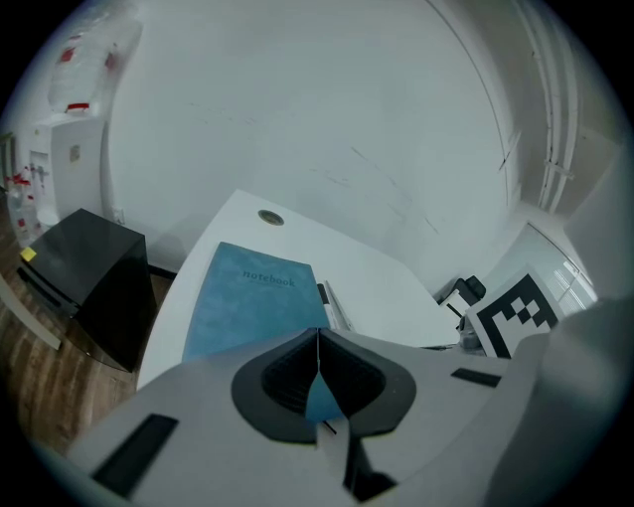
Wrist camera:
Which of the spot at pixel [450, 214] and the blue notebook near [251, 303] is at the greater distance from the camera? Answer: The spot at pixel [450, 214].
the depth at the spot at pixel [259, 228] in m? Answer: That's 0.291 meters.
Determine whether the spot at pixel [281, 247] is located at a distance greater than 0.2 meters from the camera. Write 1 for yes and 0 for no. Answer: 1
